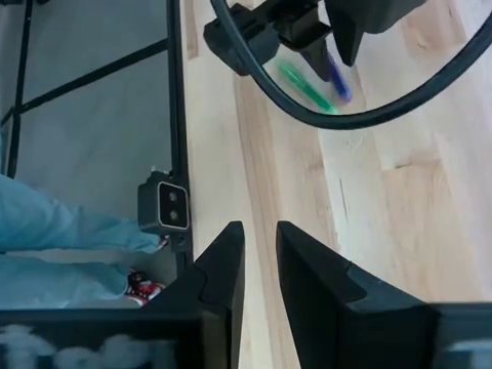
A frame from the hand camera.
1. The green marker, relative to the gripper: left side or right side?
right
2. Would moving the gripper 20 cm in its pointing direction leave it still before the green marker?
yes
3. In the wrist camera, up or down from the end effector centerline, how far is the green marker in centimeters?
4.0 cm up
